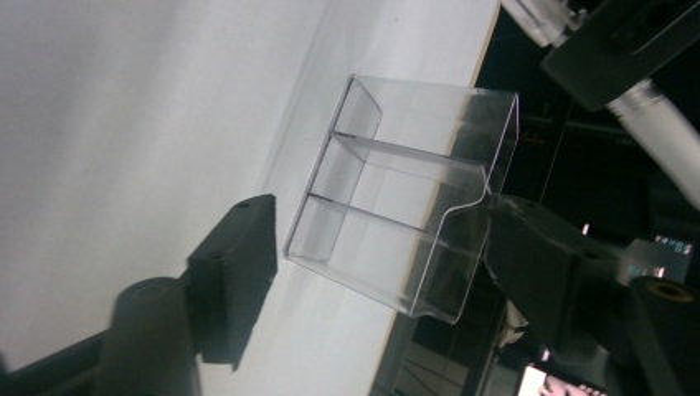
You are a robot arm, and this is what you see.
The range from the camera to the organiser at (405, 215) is 188 mm.
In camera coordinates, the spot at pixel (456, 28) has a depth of 368 mm.
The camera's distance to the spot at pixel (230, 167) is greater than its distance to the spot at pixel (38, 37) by 69 mm.
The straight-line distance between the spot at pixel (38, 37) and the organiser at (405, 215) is 155 mm.
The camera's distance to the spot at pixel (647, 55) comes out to 100 mm.
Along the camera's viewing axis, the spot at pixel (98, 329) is 133 mm out.
